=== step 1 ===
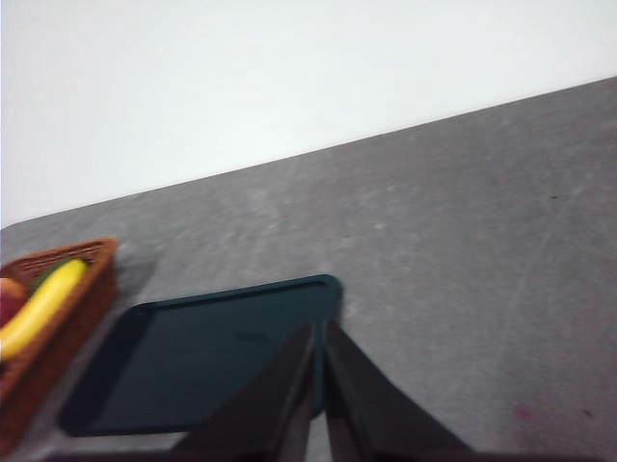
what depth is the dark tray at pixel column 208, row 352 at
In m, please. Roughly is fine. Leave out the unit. 0.42
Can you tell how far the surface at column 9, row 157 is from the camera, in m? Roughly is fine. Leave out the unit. 0.85
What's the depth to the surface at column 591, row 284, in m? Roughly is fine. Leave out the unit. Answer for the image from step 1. 0.35
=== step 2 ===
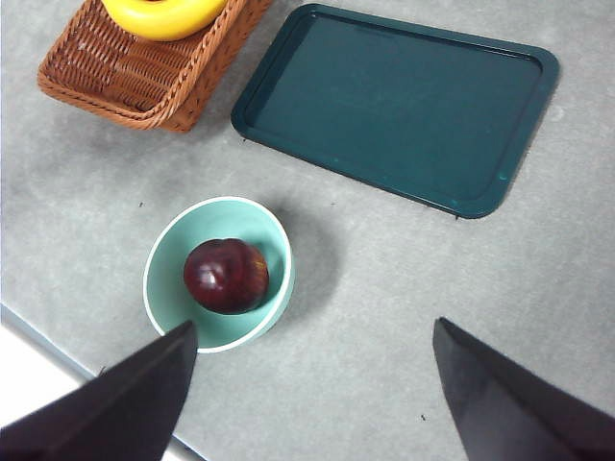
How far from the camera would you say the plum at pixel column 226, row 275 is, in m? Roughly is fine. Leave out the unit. 0.32
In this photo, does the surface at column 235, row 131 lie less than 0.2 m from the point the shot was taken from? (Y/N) N.
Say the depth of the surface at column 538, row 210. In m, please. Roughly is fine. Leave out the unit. 0.33
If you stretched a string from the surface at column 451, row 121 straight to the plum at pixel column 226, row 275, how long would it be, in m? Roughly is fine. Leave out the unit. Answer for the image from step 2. 0.23
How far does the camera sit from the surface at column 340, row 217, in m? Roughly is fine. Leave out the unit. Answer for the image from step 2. 0.37
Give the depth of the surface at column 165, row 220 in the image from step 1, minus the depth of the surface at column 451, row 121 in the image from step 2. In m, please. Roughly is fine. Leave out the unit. 0.34
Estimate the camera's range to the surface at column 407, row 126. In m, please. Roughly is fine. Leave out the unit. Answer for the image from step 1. 0.72
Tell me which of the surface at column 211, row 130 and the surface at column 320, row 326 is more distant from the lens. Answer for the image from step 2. surface at column 211, row 130
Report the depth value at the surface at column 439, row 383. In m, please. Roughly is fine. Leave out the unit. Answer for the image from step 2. 0.31
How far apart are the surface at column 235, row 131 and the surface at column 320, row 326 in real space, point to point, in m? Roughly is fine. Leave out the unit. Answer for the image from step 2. 0.21
